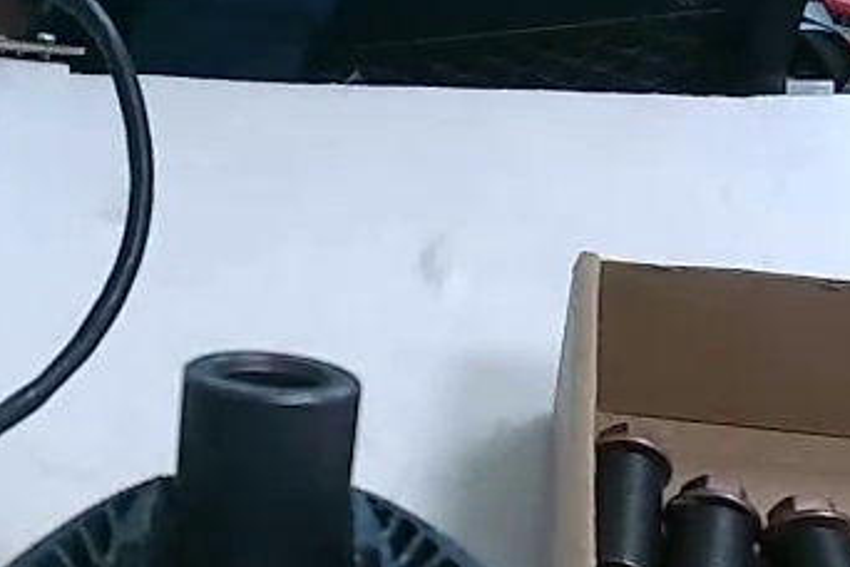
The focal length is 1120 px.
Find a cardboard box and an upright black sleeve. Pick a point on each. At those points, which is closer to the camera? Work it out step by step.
Cardboard box: pixel (818, 334), depth ≈ 26.5 cm
Upright black sleeve: pixel (272, 446), depth ≈ 11.9 cm
Compare the depths: 11.9 < 26.5
Closer to the camera: upright black sleeve
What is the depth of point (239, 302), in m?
0.337
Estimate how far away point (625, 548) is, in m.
0.240
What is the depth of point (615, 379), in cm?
28.5
